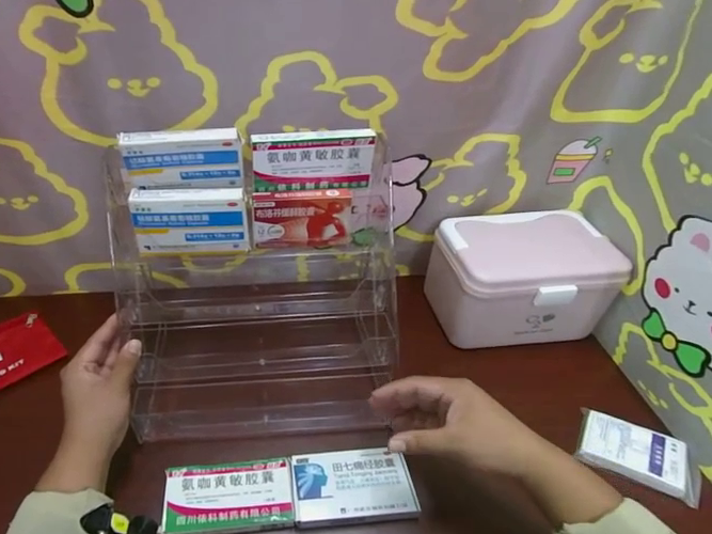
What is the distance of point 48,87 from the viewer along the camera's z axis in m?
0.514

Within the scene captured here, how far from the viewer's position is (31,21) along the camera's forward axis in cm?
46.6

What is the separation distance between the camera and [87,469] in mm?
447

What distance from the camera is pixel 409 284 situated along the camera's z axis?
0.885 m

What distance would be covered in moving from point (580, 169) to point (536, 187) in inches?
2.50

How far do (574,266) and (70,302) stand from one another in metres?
0.780

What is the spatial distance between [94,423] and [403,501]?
1.082 ft

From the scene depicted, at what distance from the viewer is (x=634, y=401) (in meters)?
0.746

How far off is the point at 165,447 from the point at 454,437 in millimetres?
335

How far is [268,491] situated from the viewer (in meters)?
0.542

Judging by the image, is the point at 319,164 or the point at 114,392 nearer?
the point at 114,392

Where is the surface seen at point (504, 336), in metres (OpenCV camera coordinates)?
(0.199, 0.106, 0.744)

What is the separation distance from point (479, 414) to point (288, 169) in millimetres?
328

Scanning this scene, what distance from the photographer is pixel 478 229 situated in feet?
2.429

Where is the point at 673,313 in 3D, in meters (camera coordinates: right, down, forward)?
(0.339, 0.055, 0.620)

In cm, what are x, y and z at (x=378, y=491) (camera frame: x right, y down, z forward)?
(2.1, 26.4, 55.3)

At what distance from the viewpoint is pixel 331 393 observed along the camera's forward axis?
0.668 metres

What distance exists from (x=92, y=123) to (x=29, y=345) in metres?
0.374

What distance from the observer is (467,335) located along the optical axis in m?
0.745
